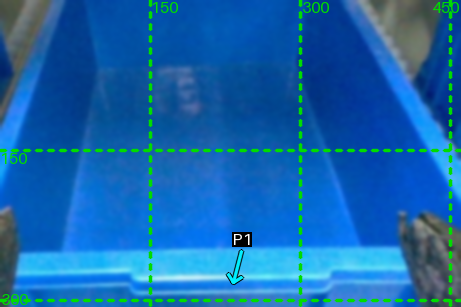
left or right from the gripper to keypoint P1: right
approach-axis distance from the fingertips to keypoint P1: 13.1 centimeters
